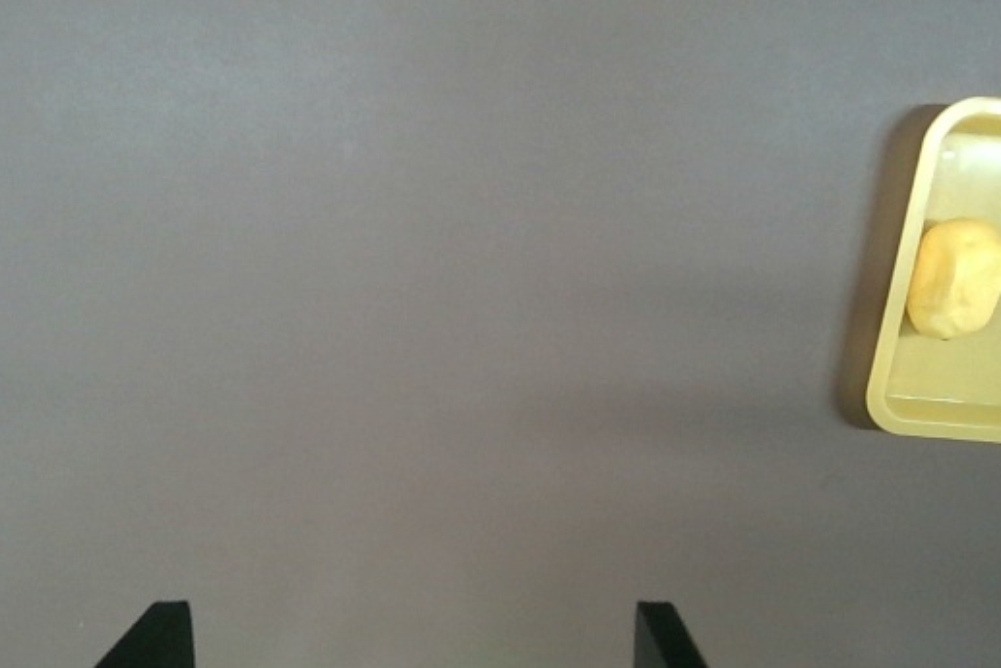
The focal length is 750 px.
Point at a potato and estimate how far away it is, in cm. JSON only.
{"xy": [957, 275], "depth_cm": 55.3}
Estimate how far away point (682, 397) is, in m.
0.628
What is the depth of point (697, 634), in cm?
67.9
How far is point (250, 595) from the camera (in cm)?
68.6
